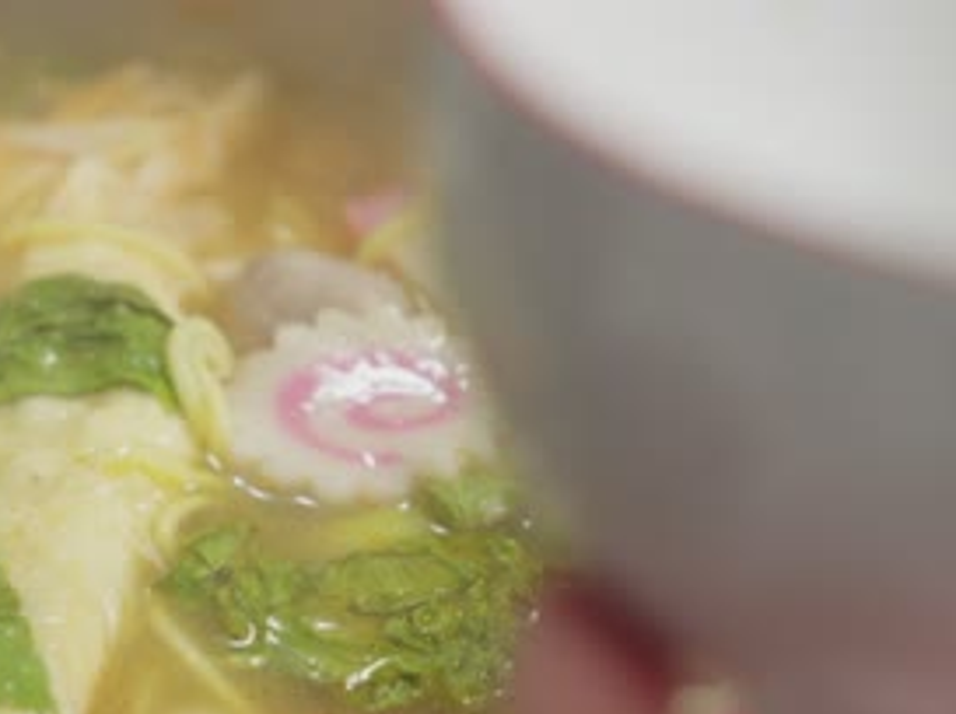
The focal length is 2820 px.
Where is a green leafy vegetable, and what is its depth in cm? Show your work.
Location: (369, 610)
Edges: (166, 593), (520, 624)
Apparent span = sqrt((520 - 166)**2 + (624 - 593)**2) = 355 px
Real span ~ 5.2 cm
Depth = focal length * real span / apparent span = 2820 * 5.2 / 355 = 41.3 cm
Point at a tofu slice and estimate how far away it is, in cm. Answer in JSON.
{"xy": [57, 575], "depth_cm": 40.7}
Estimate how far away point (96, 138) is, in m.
0.505
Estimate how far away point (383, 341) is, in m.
0.452
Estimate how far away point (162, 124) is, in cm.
50.9
